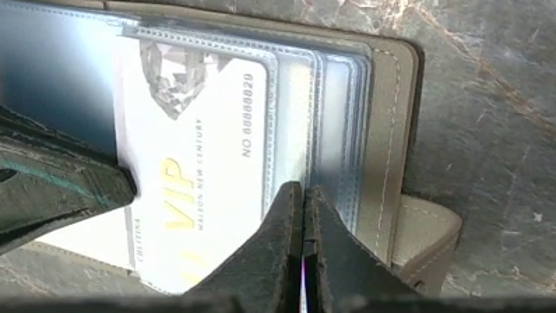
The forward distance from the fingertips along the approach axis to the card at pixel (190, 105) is 1 in.
